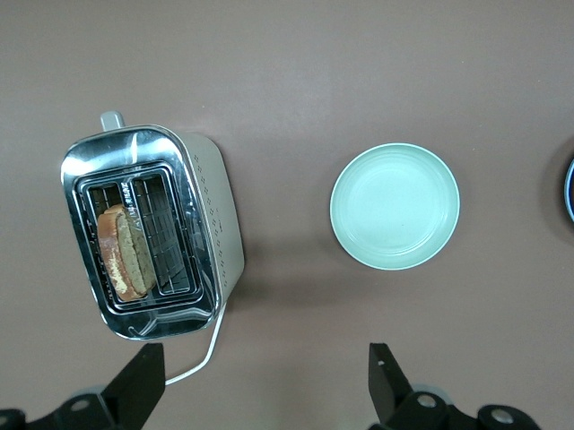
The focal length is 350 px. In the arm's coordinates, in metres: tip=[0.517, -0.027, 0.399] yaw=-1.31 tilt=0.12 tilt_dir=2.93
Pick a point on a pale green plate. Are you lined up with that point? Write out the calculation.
Pale green plate: at (395, 201)
Where the gripper would land: (297, 207)
Gap right in the image ≈ 0.156 m
Gap up in the image ≈ 0.008 m
Image right, in the arm's axes = (cos(yaw), sin(yaw)) = (cos(-1.31), sin(-1.31)) = (0.258, -0.966)
Image up, in the arm's axes = (-sin(yaw), cos(yaw)) = (0.966, 0.258)
Move = gap right · image right + gap up · image up = 0.156 · (0.258, -0.966) + 0.008 · (0.966, 0.258) = (0.048, -0.149) m
New position = tip + move = (0.517, -0.027) + (0.048, -0.149) = (0.565, -0.176) m
Distance to move = √(0.048² + (-0.149)²) = 0.157 m
Lined up (within 0.02 m)? 0.157 ≥ 0.02, so no
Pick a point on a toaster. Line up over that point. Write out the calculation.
Toaster: at (166, 175)
Where the gripper would land: (297, 207)
Gap right in the image ≈ -0.136 m
Gap up in the image ≈ 0.068 m
Image right, in the arm's axes = (cos(yaw), sin(yaw)) = (cos(-1.31), sin(-1.31)) = (0.258, -0.966)
Image up, in the arm's axes = (-sin(yaw), cos(yaw)) = (0.966, 0.258)
Move = gap right · image right + gap up · image up = -0.136 · (0.258, -0.966) + 0.068 · (0.966, 0.258) = (0.031, 0.149) m
New position = tip + move = (0.517, -0.027) + (0.031, 0.149) = (0.548, 0.122) m
Distance to move = √(0.031² + 0.149²) = 0.152 m
Lined up to begin with (within 0.02 m)? 0.152 ≥ 0.02, so no
